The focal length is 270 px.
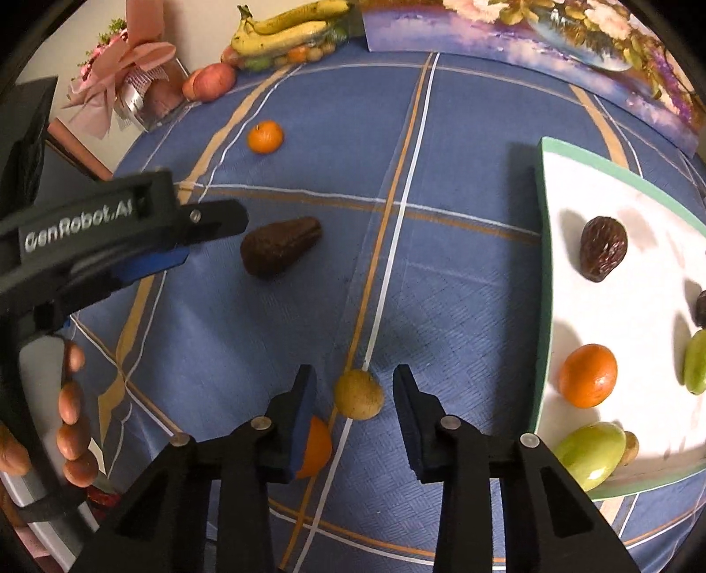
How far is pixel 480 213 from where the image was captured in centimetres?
15.9

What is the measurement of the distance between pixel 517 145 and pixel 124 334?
1.344ft

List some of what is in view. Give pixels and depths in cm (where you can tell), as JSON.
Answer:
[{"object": "small yellowish fruit", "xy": [358, 393], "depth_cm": 12.6}, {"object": "orange", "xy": [314, 447], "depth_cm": 11.9}, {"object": "white tray", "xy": [548, 308], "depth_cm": 11.1}, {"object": "green fruit", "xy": [587, 454]}, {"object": "dark wrinkled fruit", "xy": [602, 253]}]

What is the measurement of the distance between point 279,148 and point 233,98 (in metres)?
0.219

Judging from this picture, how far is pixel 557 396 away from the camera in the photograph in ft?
0.375

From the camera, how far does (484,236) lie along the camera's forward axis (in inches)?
6.05

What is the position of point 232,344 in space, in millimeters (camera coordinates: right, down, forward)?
(-81, 29, 171)

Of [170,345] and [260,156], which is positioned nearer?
[170,345]

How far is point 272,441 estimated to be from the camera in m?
0.073

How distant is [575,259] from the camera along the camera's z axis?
0.131 m

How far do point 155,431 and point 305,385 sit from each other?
177 mm

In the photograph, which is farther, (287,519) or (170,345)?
(170,345)

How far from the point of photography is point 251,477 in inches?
2.16

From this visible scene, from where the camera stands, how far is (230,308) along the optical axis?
0.590ft

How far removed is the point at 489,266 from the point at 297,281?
0.400 feet

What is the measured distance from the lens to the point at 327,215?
0.602 ft

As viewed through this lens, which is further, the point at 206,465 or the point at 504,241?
the point at 504,241

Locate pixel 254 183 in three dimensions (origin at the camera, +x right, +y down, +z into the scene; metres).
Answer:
(-0.086, -0.106, 0.213)
